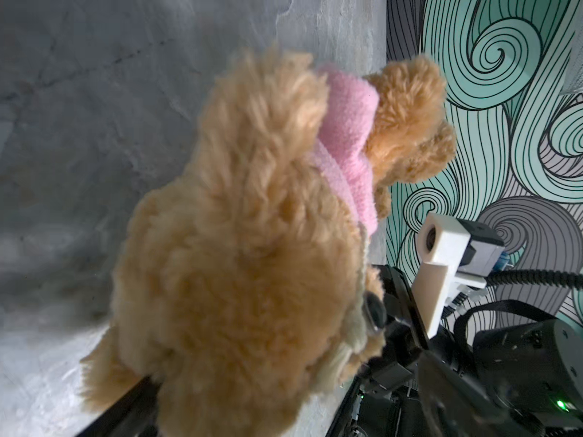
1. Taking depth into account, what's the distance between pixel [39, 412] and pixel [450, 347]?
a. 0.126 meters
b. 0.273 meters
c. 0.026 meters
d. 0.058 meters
b
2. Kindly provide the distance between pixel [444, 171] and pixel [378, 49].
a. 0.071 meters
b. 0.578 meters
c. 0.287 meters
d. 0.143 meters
c
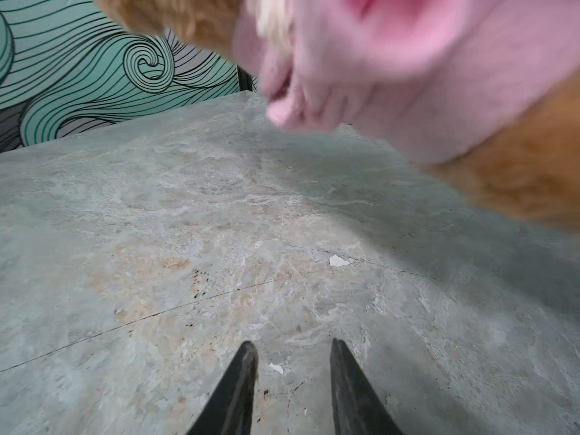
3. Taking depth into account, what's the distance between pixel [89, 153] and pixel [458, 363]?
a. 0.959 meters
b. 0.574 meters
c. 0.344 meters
b
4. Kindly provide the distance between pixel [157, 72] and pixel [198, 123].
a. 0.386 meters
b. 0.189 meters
b
